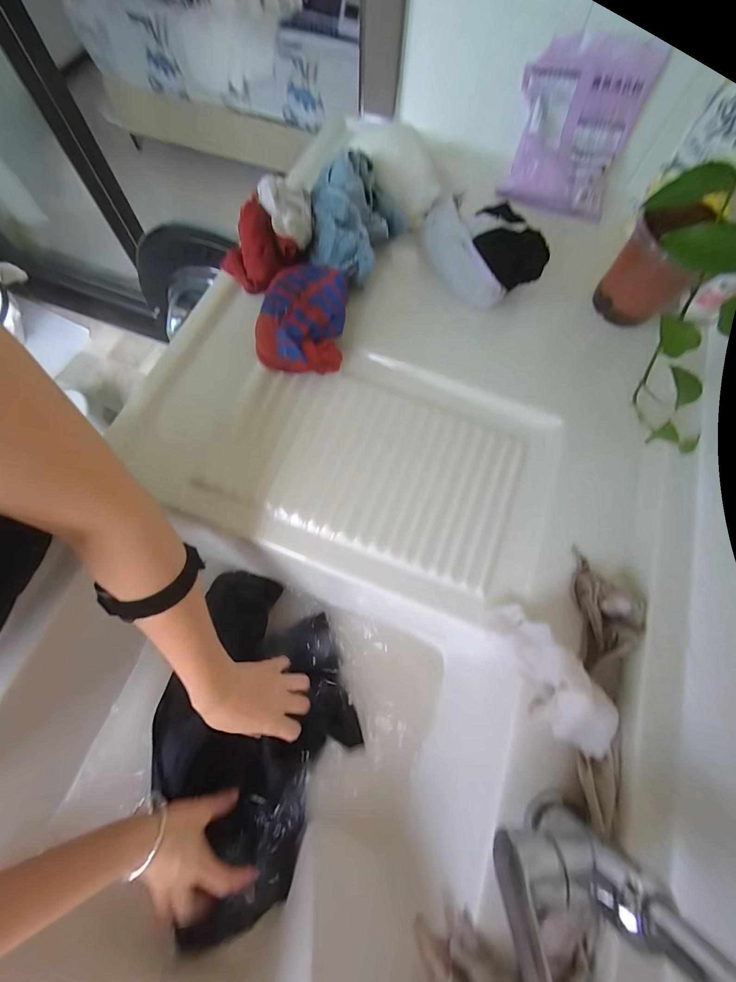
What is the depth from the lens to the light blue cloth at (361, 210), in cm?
47.5
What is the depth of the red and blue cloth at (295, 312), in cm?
43.4
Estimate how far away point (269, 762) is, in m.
0.415
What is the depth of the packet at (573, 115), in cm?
55.8
